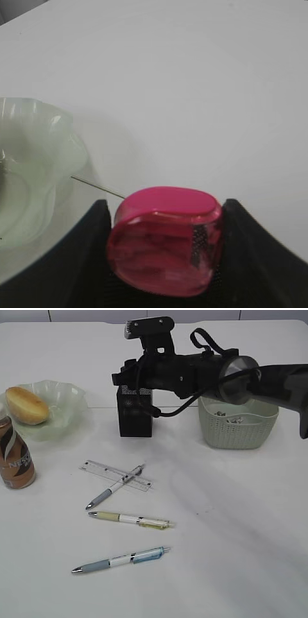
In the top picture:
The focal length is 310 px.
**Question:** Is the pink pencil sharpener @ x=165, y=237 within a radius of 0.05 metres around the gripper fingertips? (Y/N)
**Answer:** Y.

